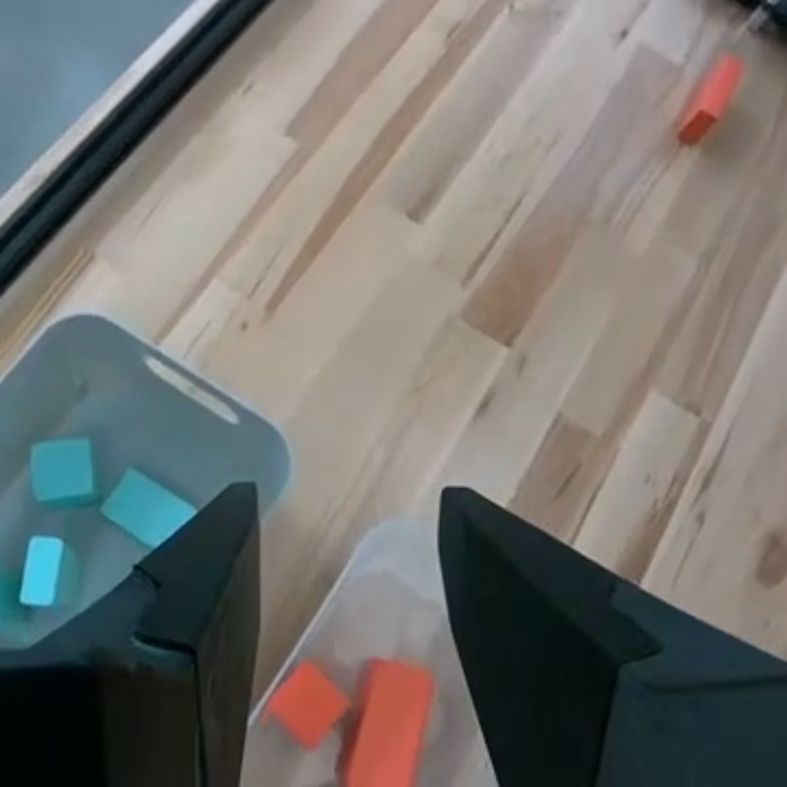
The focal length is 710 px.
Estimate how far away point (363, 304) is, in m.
0.448
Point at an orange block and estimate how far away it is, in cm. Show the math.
Pixel: (722, 79)
Edge pixels: (689, 142), (735, 56)
Span in the image = sqrt((735 - 689)^2 + (142 - 56)^2) = 98 px
True span: about 7.1 cm
Depth = focal length * true span / span in the image = 710 * 7.1 / 98 = 51.4 cm
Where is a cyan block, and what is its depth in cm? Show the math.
Pixel: (51, 560)
Edge pixels: (49, 536), (49, 606)
Span in the image = 606 - 536 = 70 px
True span: about 3.1 cm
Depth = focal length * true span / span in the image = 710 * 3.1 / 70 = 31.4 cm
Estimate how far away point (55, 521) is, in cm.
38.4
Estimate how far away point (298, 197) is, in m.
0.468
